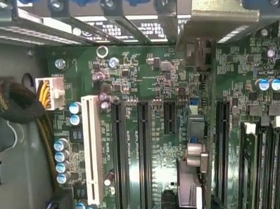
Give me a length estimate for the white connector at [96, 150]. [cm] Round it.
9 cm

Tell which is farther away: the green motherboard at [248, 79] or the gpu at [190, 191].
the green motherboard

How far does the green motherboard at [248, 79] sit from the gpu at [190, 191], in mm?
113 mm

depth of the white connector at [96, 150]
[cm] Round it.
21 cm

